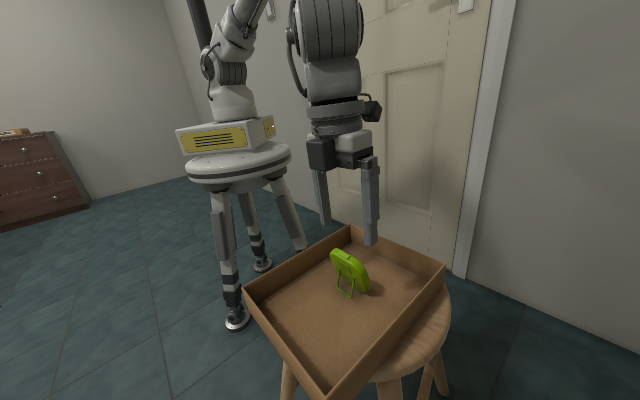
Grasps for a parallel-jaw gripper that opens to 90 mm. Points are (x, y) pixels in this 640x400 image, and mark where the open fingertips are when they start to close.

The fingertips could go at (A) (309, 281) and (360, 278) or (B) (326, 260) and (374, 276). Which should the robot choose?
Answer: B

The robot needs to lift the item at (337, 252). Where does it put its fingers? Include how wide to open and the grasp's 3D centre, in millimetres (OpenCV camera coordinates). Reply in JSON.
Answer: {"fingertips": [[324, 271], [374, 268]], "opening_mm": 78, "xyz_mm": [46, 111, 357]}

